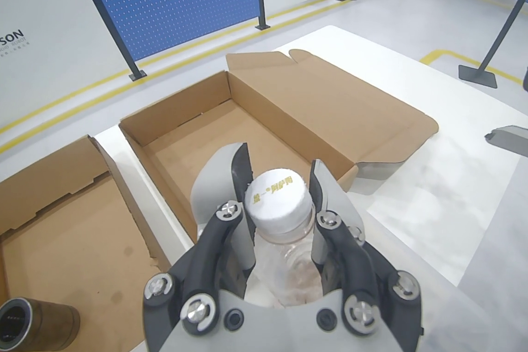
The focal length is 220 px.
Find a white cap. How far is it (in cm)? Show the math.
Position in the image: (279, 203)
Endpoints: (260, 174), (302, 237)
Apparent size = √((302 - 260)² + (237 - 174)²) = 76 px
Physical size ≈ 4.0 cm
Depth = focal length × physical size / apparent size = 220 × 4.0 / 76 = 11.6 cm
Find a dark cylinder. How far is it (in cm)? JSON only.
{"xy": [53, 330], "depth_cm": 20.7}
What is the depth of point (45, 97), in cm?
167.9
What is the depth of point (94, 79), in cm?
185.7
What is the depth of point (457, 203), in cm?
33.0
